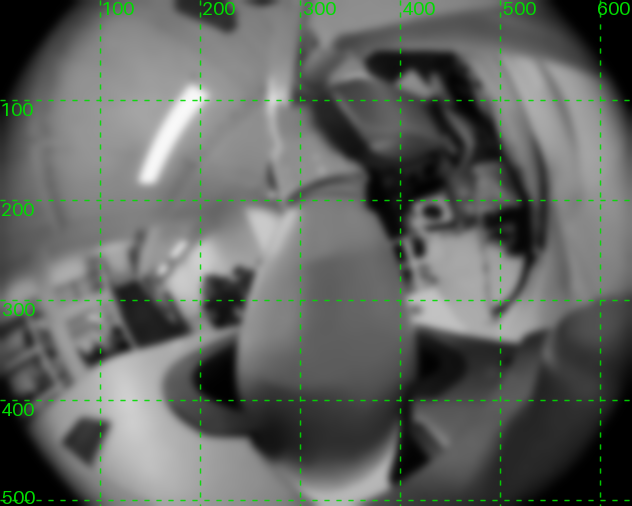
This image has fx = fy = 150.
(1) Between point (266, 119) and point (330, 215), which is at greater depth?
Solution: point (266, 119)
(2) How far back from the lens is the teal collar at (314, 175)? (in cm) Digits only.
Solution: 6.1
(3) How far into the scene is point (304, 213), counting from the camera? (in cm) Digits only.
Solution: 6.4
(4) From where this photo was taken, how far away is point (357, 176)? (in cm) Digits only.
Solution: 6.5
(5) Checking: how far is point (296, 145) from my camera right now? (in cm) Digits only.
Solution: 6.2
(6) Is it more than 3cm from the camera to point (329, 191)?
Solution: Yes.
